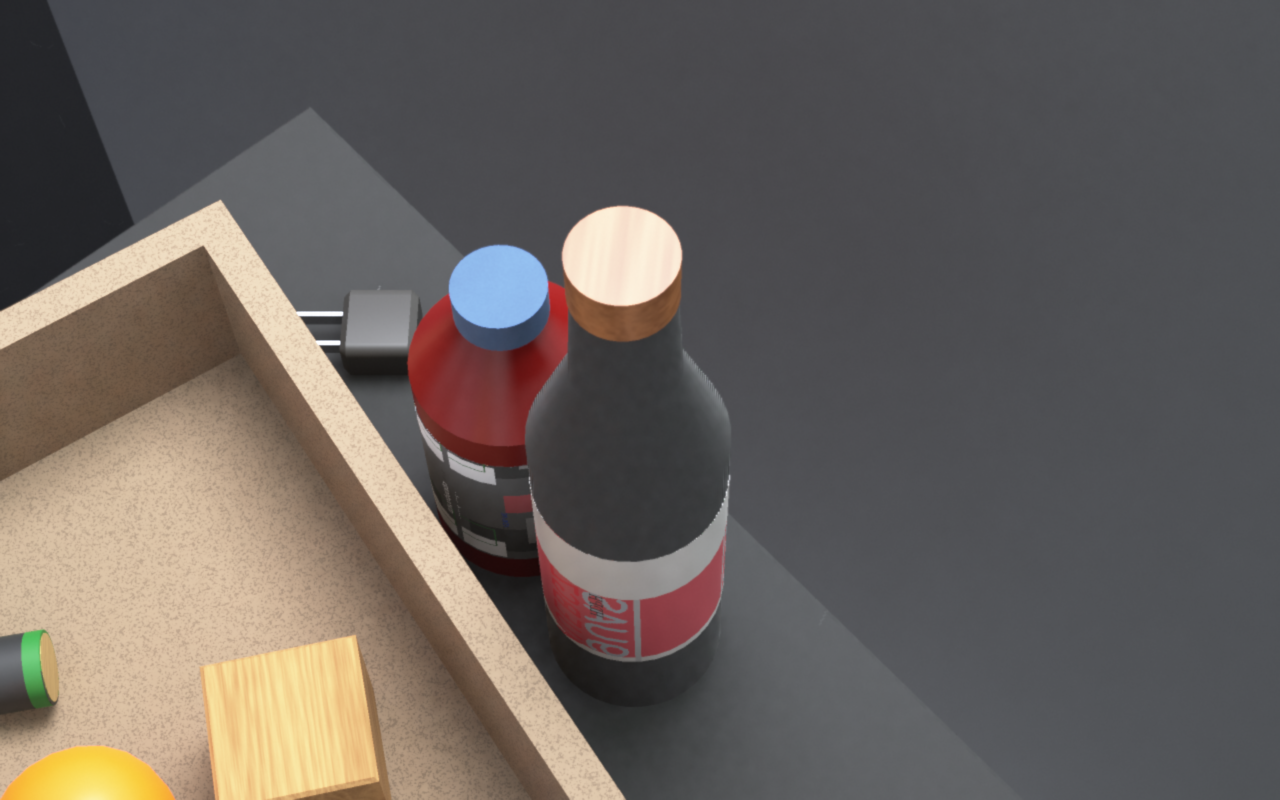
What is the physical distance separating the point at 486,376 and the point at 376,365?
0.445 ft

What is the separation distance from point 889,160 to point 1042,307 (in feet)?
0.614

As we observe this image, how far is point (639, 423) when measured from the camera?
560mm

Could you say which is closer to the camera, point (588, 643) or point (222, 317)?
point (588, 643)

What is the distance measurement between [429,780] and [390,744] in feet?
0.062

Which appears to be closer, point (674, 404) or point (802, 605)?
point (674, 404)

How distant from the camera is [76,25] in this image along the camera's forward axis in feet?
5.994

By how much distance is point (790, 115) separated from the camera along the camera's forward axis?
1.768 metres

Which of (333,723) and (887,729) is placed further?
(887,729)

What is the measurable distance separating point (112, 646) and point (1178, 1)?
1.365 metres

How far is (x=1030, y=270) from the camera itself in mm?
1686

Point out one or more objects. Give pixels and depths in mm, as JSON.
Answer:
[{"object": "bottle", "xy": [487, 400], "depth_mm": 639}]

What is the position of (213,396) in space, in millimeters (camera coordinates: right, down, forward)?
(-158, -1, 764)

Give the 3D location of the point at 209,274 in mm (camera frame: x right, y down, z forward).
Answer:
(-151, -44, 725)

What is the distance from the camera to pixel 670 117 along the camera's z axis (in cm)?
176.9

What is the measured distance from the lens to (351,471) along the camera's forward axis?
66.9 cm

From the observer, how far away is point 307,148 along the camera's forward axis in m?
0.824

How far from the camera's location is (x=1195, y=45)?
1.802 meters
